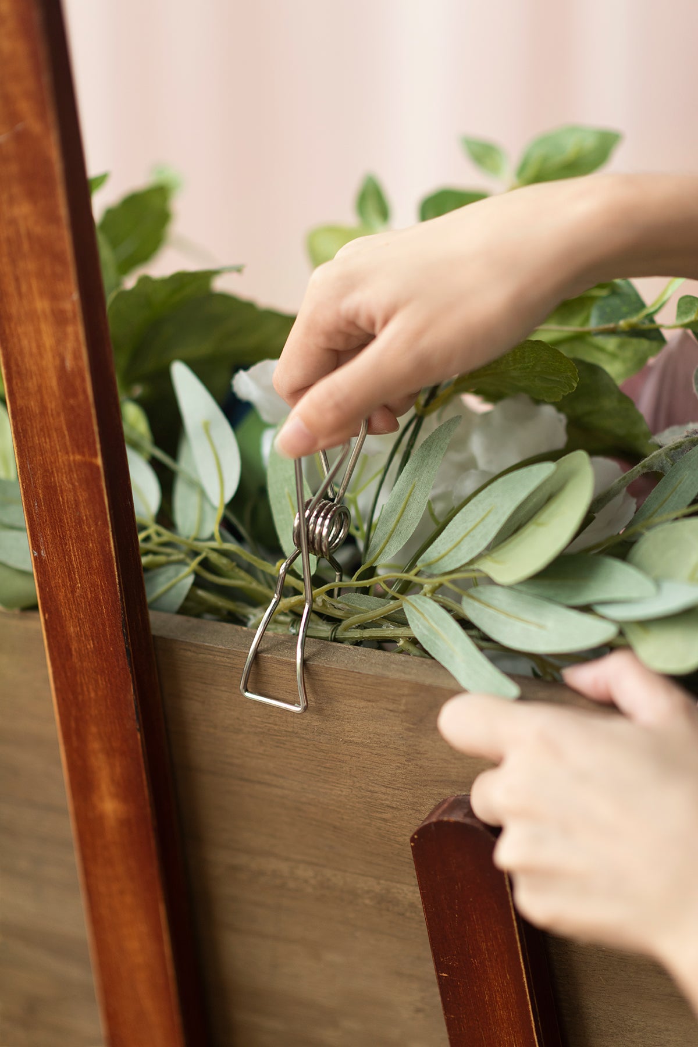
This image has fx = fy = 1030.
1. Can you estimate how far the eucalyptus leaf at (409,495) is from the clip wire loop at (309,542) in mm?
45
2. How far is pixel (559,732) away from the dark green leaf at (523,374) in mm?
155
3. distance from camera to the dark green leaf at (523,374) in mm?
424
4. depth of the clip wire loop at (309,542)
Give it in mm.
414
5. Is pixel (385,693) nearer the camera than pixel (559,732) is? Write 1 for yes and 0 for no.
0
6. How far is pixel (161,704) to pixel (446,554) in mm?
158
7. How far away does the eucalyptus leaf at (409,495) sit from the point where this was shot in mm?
417
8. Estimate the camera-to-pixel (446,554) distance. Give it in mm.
402
